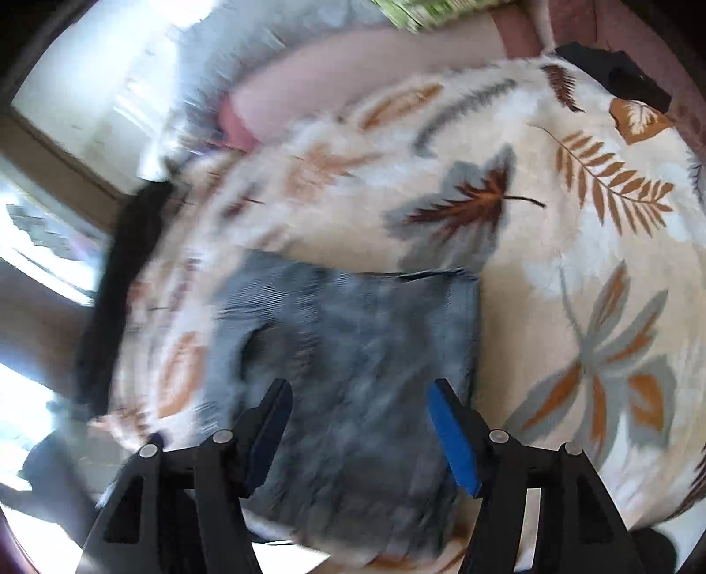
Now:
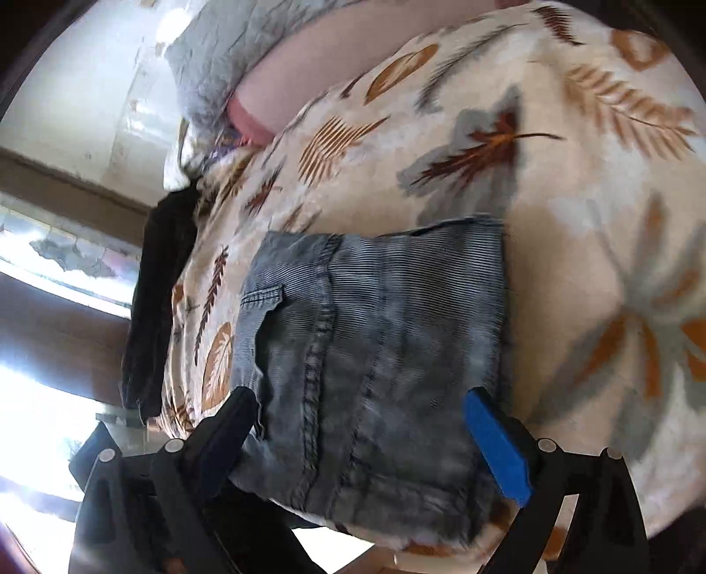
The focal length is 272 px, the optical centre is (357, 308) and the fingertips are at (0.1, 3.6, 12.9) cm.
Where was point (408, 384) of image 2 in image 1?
[381, 412]
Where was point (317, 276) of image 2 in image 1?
[302, 305]
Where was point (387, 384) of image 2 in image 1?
[361, 412]
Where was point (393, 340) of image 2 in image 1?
[370, 372]
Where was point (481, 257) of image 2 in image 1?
[457, 306]
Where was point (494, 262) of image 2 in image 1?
[469, 314]
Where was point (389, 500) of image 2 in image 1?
[360, 515]
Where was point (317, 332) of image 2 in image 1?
[297, 357]
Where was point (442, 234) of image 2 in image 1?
[424, 282]
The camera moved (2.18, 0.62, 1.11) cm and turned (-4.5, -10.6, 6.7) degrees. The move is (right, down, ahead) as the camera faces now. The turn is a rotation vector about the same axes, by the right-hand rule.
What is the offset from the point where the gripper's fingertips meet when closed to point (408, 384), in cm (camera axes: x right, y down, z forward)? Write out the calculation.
Match in image 1: (381, 412)
Lens distortion: small
With the camera's turn undone = (381, 412) rotated by (4.5, 10.6, -6.7) degrees = (443, 385)
Disparity in x = 443 - 408 = 35 px
Pixels from centre = 443 - 357 = 86 px
Depth = (focal length * move right - pixels from centre * move ahead) / disparity = (272 * 2.18 - 86 * 1.11) / 35 = (592.96 - 95.46) / 35 = 497.5 / 35 = 14.2 cm
Right of the camera = (x - centre x) * depth / focal length = (408 - 357) * 14.2 / 272 = 2.7 cm
Down from the camera = (y - centre y) * depth / focal length = (384 - 308) * 14.2 / 272 = 4.0 cm
Offset = (right, down, depth) - fingertips = (2.7, 4.0, 14.2) - (0.1, 3.6, 12.9) = (2.6, 0.4, 1.3) cm
Between the fingers? maybe
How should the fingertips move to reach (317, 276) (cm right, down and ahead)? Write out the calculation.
Match in image 1: (302, 305)
Lens distortion: small
With the camera's turn undone = (302, 305) rotated by (4.5, 10.6, -6.7) degrees = (352, 287)
Disparity in x = 352 - 317 = 35 px
Pixels from centre = 352 - 357 = -5 px
Depth = (focal length * move right - pixels from centre * move ahead) / disparity = (272 * 2.18 - (-5) * 1.11) / 35 = (592.96 - (-5.55)) / 35 = 598.51 / 35 = 17.1 cm
Right of the camera = (x - centre x) * depth / focal length = (317 - 357) * 17.1 / 272 = -2.5 cm
Down from the camera = (y - centre y) * depth / focal length = (276 - 308) * 17.1 / 272 = -2.0 cm
Offset = (right, down, depth) - fingertips = (-2.5, -2.0, 17.1) - (0.1, 3.6, 12.9) = (-2.6, -5.6, 4.2) cm
Between the fingers? no
